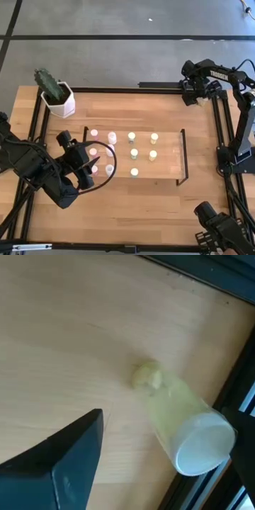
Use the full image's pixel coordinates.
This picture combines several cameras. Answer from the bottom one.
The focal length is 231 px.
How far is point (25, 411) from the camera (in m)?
0.12
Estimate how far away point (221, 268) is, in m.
0.11
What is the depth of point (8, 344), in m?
0.11
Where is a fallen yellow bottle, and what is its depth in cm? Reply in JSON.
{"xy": [181, 421], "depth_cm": 8.8}
